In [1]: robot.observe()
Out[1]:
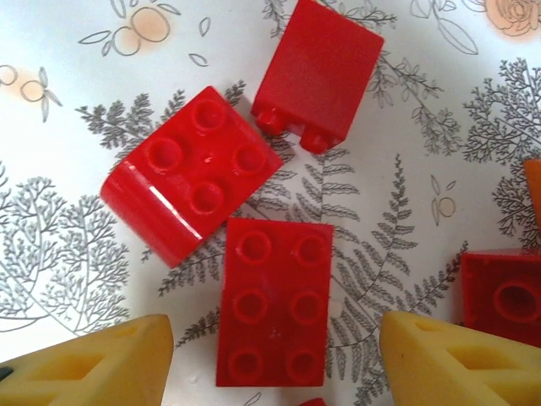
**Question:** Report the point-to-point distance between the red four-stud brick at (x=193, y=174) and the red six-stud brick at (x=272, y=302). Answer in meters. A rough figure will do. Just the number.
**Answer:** 0.04

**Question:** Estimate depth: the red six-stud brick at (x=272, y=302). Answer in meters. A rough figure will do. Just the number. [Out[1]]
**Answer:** 0.09

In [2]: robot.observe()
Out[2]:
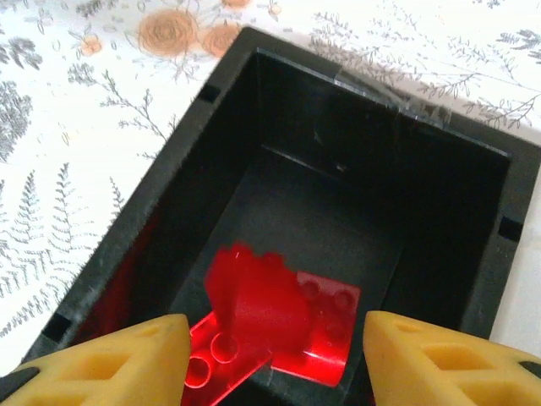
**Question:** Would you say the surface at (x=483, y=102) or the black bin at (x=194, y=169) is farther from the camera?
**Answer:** surface at (x=483, y=102)

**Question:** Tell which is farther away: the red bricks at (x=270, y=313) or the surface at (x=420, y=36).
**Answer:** surface at (x=420, y=36)

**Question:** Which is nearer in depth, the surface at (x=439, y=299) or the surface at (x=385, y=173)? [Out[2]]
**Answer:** surface at (x=439, y=299)

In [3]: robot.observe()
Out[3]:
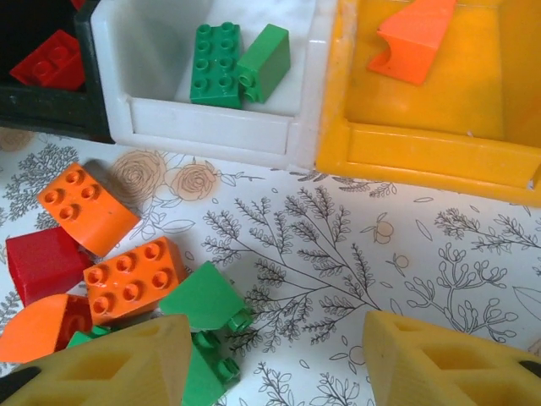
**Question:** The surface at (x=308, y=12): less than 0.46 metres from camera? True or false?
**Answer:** True.

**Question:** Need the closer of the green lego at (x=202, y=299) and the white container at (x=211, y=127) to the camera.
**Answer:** green lego

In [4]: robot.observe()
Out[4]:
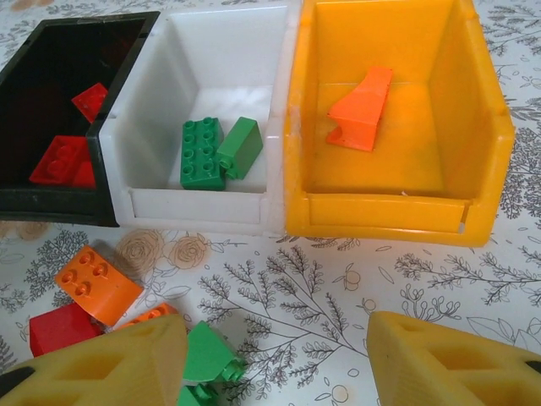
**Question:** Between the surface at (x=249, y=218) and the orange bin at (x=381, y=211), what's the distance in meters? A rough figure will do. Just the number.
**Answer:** 0.08

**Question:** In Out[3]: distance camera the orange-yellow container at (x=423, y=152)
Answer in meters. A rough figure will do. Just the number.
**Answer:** 0.16

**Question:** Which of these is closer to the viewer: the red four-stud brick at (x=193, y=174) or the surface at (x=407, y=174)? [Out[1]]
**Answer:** red four-stud brick at (x=193, y=174)

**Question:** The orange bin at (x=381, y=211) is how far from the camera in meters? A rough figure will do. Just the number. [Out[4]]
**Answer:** 0.20

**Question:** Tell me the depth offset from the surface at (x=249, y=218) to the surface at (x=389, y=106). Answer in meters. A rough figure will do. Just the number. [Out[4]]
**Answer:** 0.07

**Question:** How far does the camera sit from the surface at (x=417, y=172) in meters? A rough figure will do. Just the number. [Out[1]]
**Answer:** 0.12

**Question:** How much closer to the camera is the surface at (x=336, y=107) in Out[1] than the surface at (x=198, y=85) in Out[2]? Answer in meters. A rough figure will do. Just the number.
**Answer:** 0.11

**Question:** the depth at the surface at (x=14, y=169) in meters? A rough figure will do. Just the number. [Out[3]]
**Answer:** 0.23

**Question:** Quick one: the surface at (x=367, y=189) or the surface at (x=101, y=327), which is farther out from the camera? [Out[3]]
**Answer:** surface at (x=367, y=189)

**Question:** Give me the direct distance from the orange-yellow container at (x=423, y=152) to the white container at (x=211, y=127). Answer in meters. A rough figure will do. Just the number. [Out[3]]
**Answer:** 0.11

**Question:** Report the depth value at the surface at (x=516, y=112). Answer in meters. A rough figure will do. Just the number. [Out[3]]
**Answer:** 0.19

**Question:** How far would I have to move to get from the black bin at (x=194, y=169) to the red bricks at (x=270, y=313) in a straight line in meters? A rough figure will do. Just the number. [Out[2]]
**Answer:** 0.07

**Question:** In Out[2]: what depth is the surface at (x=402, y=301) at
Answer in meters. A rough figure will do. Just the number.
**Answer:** 0.16

